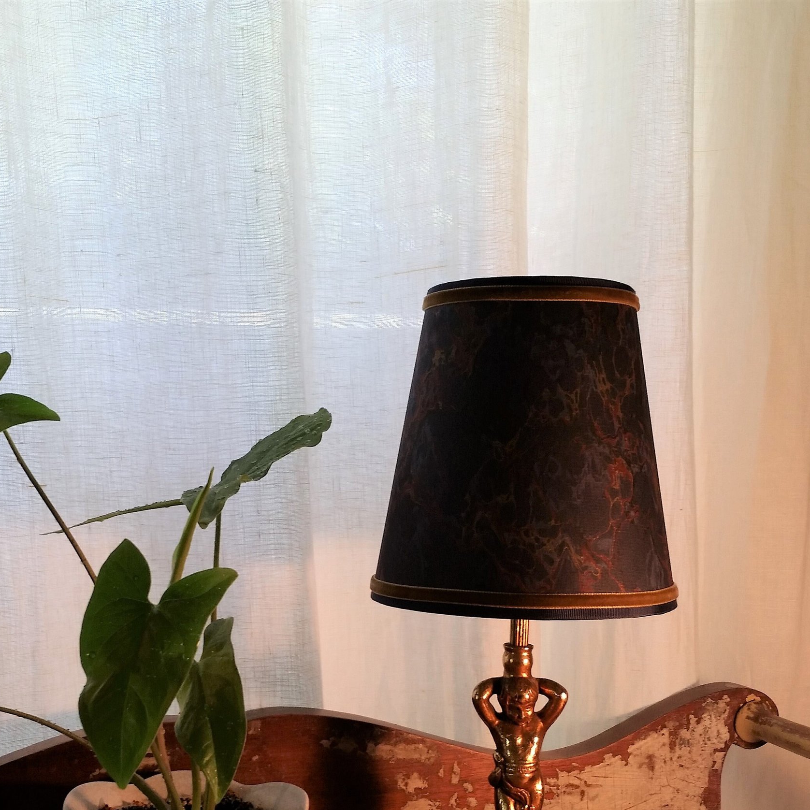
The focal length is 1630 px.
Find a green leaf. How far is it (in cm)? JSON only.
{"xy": [240, 470], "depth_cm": 84.7}
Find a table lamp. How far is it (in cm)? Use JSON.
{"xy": [523, 557], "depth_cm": 81.2}
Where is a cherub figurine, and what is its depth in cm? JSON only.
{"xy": [516, 787], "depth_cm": 90.5}
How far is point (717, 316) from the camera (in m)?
1.103
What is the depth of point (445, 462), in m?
0.831
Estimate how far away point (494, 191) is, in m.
1.007
